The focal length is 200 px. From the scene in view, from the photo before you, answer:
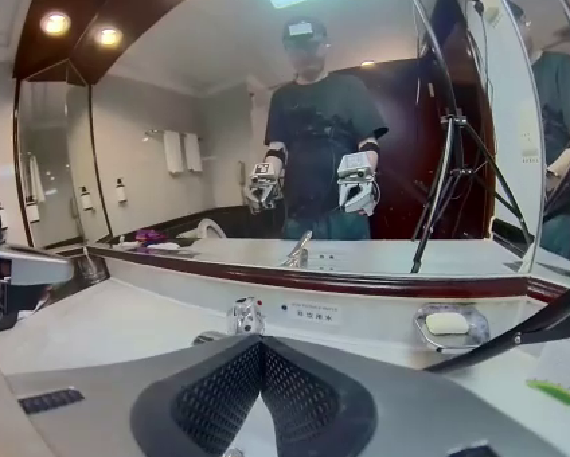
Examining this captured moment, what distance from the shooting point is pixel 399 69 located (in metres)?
1.188

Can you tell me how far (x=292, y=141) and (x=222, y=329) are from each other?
777 millimetres

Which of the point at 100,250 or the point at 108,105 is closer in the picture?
the point at 100,250

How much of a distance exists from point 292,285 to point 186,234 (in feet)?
5.112

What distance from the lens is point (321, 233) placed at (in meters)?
0.915

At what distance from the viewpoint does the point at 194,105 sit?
1.753 meters

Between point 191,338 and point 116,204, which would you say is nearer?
point 191,338

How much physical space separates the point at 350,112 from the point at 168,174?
146.8 cm

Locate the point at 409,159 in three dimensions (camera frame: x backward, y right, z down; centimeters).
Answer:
(-132.2, 89.8, -49.2)

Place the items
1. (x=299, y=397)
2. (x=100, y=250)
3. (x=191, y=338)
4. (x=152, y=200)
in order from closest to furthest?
(x=299, y=397) < (x=191, y=338) < (x=100, y=250) < (x=152, y=200)

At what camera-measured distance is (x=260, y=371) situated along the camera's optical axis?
0.097 m

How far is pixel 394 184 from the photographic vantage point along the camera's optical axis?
134.4 cm

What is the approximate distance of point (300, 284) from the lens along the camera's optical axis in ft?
1.107

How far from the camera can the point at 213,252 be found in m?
0.915

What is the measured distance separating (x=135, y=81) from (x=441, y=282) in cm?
211.3

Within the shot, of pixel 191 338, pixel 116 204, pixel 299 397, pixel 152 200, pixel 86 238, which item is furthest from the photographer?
pixel 152 200

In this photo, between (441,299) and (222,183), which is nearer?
(441,299)

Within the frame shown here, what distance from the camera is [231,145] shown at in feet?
6.117

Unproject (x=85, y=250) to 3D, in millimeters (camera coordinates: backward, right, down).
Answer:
(-546, -733, 82)

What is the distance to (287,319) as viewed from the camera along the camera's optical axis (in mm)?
371

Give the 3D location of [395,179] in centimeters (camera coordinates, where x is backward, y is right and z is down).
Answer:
(-134.8, 78.8, -34.5)

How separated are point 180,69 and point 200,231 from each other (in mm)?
1518

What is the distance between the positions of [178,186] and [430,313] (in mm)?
1859
